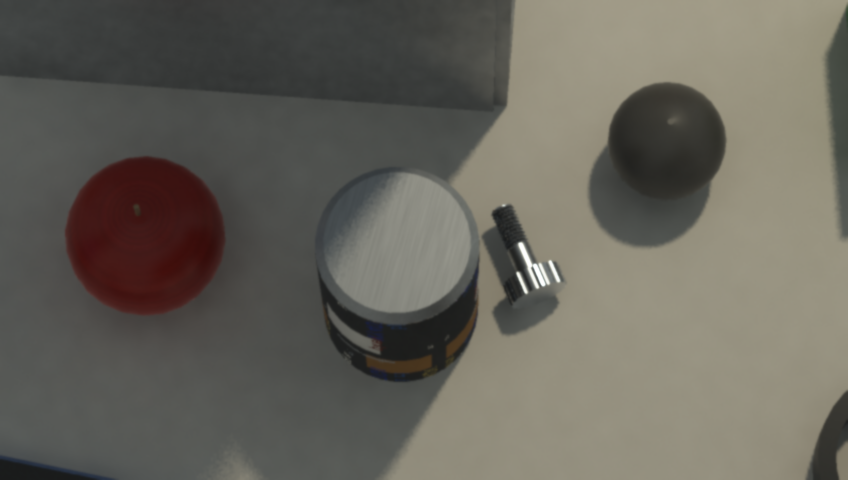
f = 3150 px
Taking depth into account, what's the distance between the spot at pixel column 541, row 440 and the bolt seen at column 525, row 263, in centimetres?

8 centimetres

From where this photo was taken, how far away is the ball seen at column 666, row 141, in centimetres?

148 centimetres

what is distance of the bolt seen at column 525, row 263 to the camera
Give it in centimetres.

150 centimetres

